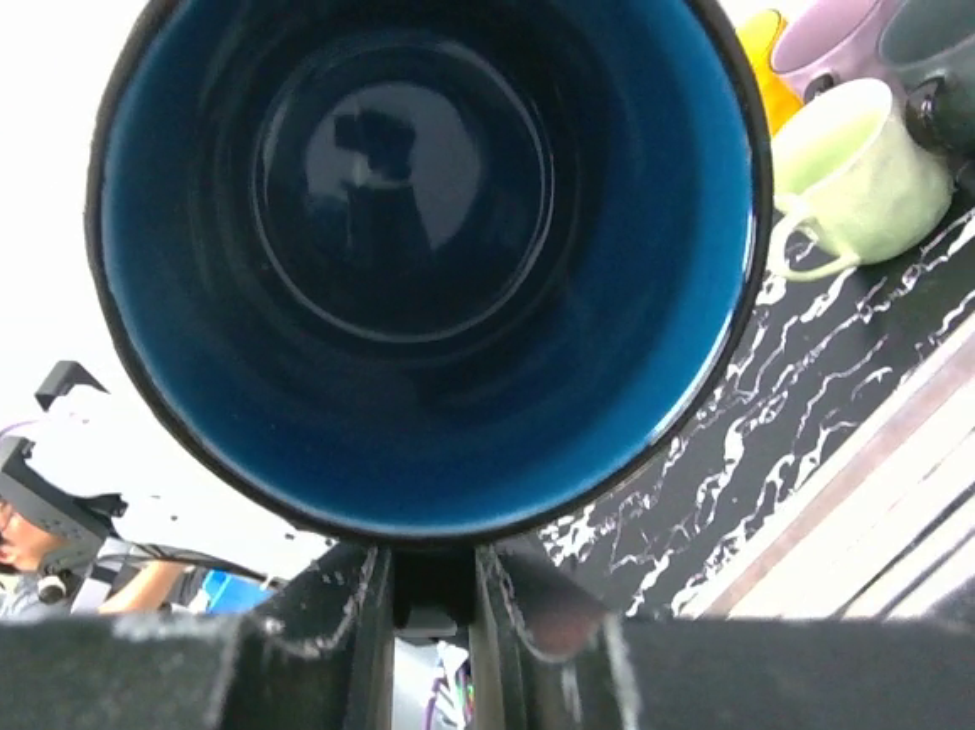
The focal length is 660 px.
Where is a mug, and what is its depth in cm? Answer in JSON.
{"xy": [861, 186], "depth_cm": 39.5}
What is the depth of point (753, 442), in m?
0.459
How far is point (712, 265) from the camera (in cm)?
10.3
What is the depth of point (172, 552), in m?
0.496
